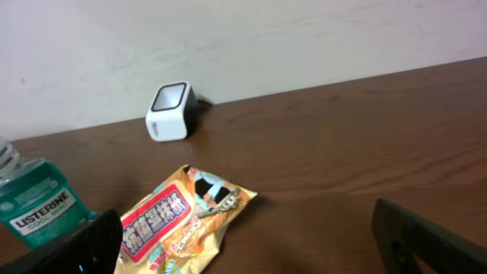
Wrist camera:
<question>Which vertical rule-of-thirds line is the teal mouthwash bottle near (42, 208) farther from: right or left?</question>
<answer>right</answer>
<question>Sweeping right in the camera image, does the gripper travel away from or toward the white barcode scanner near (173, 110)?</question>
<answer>away from</answer>
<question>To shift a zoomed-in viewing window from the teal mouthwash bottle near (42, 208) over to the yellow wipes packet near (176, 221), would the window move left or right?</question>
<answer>right</answer>
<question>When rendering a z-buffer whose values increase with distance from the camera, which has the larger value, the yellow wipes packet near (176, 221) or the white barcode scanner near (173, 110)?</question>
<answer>the white barcode scanner</answer>
